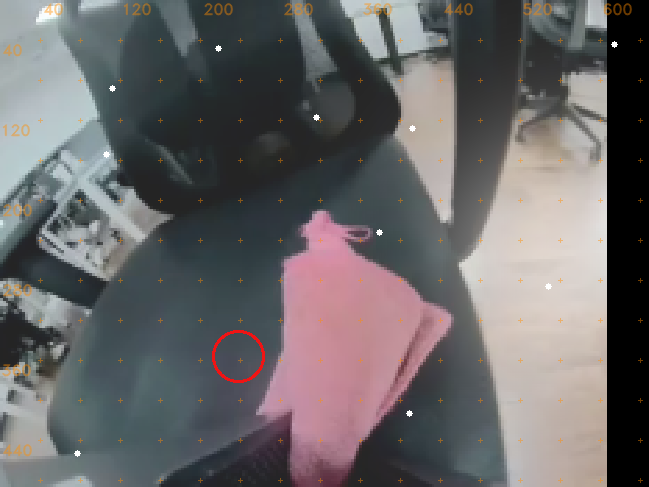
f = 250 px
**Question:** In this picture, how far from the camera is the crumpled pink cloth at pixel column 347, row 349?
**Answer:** 9.0 cm

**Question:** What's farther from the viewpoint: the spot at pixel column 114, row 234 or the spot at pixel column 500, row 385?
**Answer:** The spot at pixel column 114, row 234

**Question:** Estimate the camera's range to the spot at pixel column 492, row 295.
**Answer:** 52.4 cm

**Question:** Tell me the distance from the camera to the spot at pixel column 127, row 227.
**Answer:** 143.8 cm

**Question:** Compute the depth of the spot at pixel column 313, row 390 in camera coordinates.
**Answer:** 8.5 cm

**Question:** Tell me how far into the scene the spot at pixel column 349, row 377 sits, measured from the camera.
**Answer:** 8.5 cm

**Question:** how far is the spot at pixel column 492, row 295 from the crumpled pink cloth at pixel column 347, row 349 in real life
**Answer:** 64.1 cm

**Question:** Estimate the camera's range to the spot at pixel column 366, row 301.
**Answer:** 9.8 cm

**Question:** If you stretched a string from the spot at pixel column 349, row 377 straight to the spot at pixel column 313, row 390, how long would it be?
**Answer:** 1.5 cm

